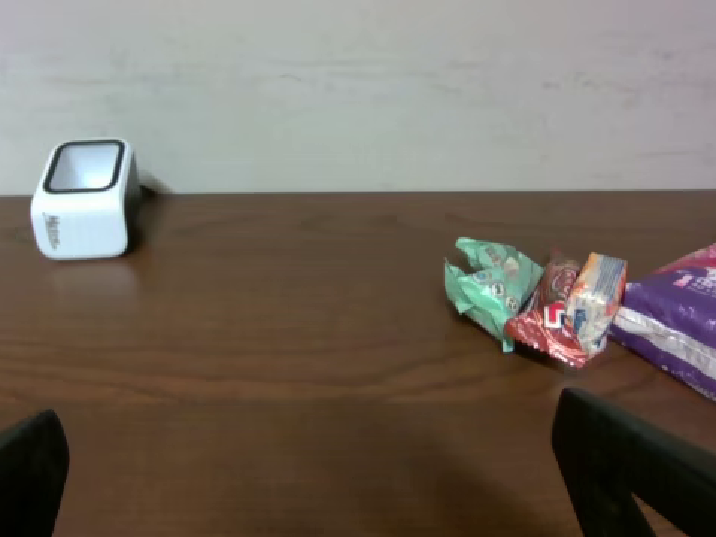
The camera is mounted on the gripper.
is the white barcode scanner more right than the gripper fingers No.
is the green packet at (488, 293) more right than the gripper fingers Yes.
is the purple packet at (697, 315) more right than the gripper fingers Yes.
remaining fingertip advance to the purple packet at (697, 315)? 19.8cm in the pointing direction.
What's the forward offset of the white barcode scanner from the fingertips along the tool axis? 36.1cm or so.
How far ahead of the fingertips, along the gripper's axis, is the green packet at (488, 293)? 24.5cm more.
